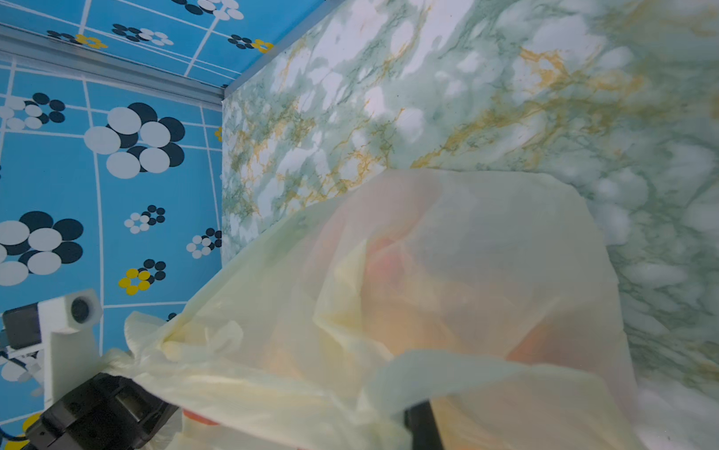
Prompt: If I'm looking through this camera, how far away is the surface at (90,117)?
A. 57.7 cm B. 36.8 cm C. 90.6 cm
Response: A

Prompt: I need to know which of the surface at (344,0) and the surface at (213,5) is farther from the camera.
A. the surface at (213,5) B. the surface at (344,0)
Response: A

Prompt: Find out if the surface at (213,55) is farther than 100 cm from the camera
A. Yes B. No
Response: B

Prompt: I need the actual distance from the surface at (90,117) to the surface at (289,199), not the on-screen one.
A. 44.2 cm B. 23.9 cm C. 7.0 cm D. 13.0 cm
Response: A

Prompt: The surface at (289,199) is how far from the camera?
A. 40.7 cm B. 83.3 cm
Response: A

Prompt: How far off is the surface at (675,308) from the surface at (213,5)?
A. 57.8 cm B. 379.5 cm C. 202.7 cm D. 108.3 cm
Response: A

